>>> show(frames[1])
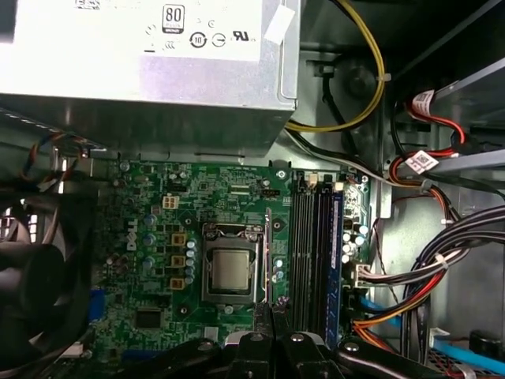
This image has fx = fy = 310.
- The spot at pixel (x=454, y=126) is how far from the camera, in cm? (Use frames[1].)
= 20.0
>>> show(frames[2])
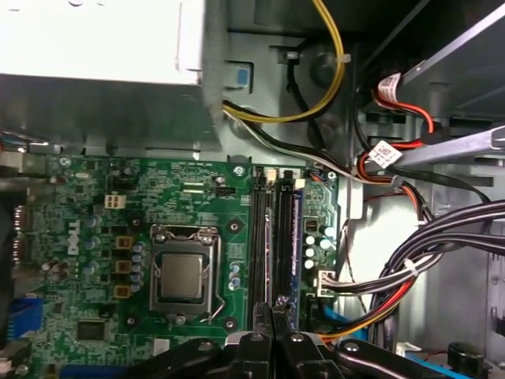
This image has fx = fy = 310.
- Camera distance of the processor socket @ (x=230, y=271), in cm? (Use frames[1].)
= 25.9
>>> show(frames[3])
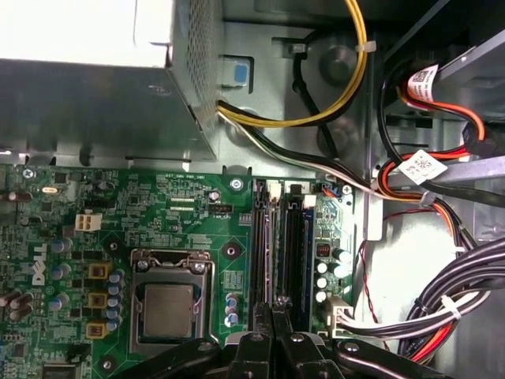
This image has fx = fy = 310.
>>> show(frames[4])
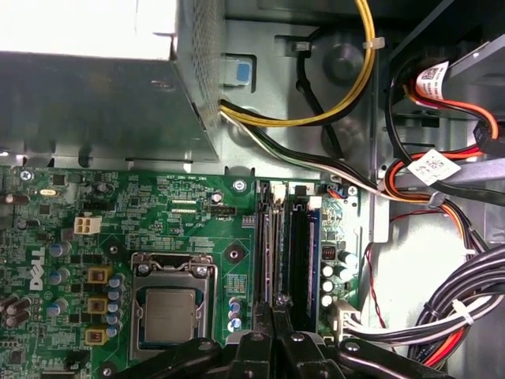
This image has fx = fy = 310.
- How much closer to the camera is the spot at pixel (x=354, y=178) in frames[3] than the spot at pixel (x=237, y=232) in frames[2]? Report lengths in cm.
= 4.3
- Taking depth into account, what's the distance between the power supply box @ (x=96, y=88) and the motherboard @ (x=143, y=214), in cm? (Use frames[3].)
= 13.5
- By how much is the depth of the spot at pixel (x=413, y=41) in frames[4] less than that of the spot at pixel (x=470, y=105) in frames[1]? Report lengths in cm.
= 4.3
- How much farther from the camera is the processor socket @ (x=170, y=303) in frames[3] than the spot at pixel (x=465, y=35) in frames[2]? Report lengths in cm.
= 5.7
